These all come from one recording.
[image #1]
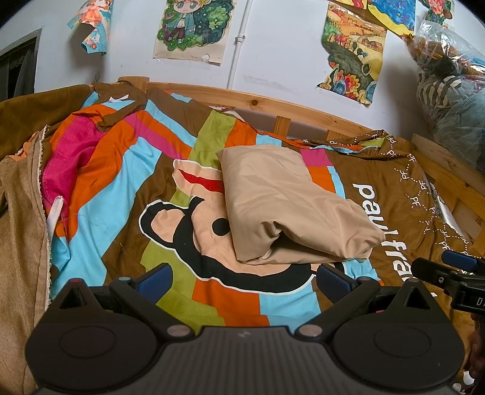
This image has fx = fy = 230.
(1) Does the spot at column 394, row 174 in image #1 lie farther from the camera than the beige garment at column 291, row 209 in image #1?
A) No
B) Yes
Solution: B
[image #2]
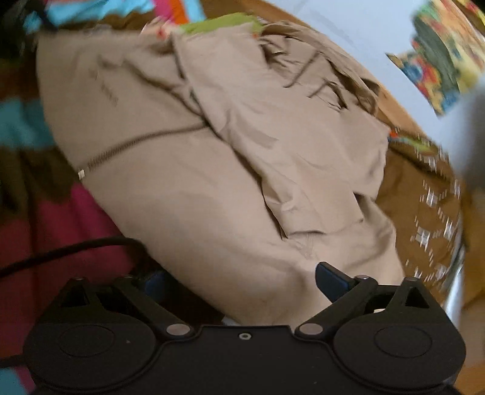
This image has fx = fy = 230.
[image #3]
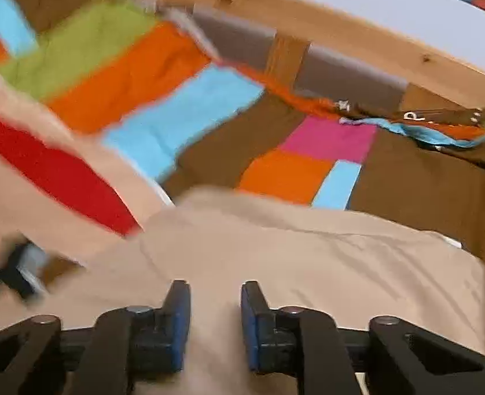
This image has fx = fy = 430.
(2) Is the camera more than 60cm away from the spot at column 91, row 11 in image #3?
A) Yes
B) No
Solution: B
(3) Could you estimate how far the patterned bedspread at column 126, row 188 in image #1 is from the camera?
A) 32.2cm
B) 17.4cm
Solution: A
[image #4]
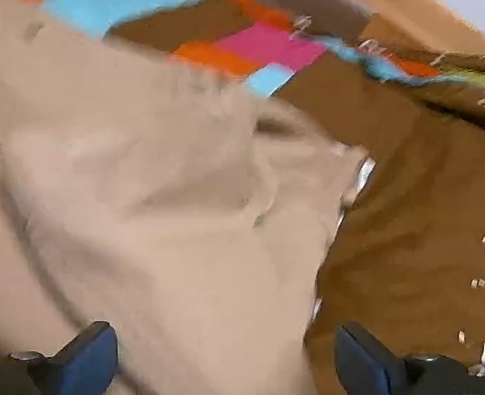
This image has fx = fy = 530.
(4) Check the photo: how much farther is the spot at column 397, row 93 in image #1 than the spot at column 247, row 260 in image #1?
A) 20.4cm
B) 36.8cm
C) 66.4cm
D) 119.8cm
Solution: B
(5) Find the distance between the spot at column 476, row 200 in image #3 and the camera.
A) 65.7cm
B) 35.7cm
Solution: B
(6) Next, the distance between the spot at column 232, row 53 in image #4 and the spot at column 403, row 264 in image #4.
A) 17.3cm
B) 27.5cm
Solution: B
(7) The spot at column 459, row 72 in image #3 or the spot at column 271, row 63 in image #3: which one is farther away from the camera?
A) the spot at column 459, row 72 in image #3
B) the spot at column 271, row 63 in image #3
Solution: B
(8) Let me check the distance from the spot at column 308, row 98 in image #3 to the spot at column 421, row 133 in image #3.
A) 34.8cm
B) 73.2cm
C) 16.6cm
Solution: C
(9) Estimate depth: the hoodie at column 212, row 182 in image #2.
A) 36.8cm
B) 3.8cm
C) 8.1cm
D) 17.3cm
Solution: D
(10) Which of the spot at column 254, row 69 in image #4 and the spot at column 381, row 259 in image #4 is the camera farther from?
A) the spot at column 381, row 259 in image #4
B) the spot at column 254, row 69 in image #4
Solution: B
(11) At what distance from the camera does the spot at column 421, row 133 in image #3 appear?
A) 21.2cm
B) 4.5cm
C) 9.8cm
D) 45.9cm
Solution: D
